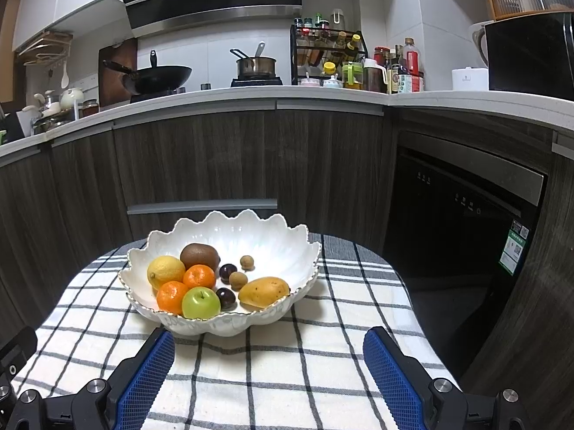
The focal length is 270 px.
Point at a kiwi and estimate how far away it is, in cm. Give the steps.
Position in the image: (197, 253)
Opposite edges: (180, 254), (220, 259)
Span in pixels = sqrt((220 - 180)^2 + (259 - 254)^2) = 40 px
True span ≈ 6.1 cm
Distance from the camera = focal length * true span / span in pixels = 270 * 6.1 / 40 = 41.2 cm
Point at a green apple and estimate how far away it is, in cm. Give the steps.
Position in the image: (199, 302)
Opposite edges: (182, 303), (220, 303)
Span in pixels = 220 - 182 = 38 px
True span ≈ 4.6 cm
Distance from the camera = focal length * true span / span in pixels = 270 * 4.6 / 38 = 32.7 cm
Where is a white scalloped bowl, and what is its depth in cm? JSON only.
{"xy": [280, 249], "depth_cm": 44.4}
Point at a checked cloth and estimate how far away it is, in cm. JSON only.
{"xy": [272, 422], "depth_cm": 21.7}
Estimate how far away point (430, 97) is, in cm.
46.9
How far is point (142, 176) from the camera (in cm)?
87.9
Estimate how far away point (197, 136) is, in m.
0.809
